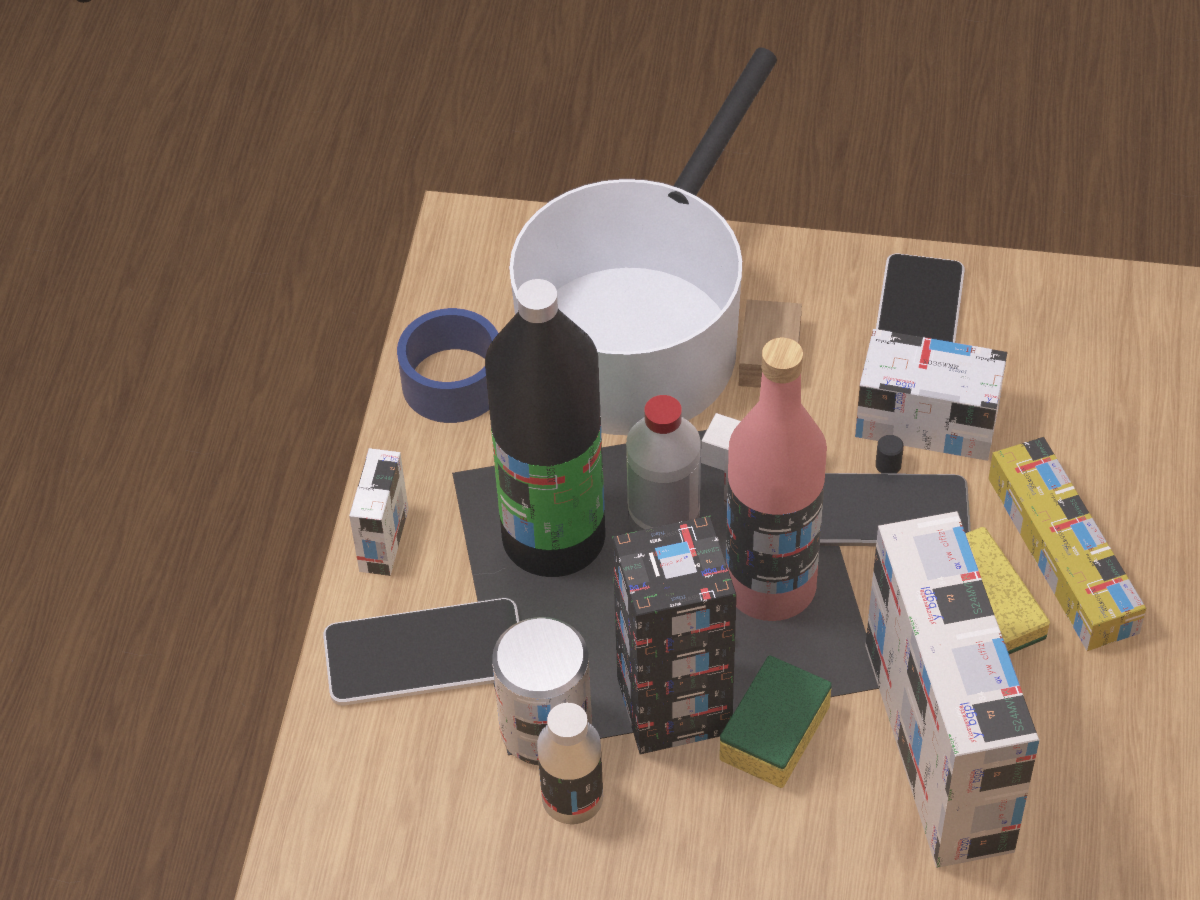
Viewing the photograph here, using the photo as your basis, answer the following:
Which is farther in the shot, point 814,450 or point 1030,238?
point 1030,238

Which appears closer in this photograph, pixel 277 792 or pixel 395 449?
pixel 277 792

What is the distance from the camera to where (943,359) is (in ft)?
7.057

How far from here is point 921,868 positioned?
194.2 cm

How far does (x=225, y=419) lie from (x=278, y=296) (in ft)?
0.689

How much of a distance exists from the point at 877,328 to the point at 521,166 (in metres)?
1.271

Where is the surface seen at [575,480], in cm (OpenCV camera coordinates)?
(-2.0, 2.4, 201.6)

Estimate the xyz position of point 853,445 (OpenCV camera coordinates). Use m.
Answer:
(0.220, -0.004, 2.190)

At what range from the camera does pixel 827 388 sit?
222.9 cm

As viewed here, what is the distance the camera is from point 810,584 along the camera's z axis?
206.6cm

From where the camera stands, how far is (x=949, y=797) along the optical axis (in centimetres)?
185.3

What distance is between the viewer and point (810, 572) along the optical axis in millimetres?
2050

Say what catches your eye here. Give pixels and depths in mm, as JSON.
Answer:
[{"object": "bottle", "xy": [663, 466], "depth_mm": 2048}]

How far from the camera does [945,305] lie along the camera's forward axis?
89.48 inches

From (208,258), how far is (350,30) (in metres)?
0.461

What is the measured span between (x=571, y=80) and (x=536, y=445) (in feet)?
5.439

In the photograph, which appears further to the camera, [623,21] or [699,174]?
[623,21]

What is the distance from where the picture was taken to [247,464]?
315.0cm
